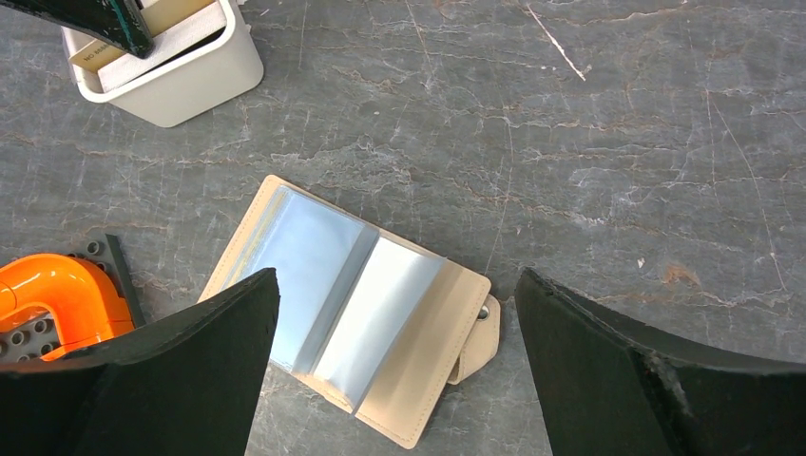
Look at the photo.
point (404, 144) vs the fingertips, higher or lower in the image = higher
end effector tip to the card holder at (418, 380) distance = 10.7 centimetres
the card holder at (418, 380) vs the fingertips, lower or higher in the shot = lower
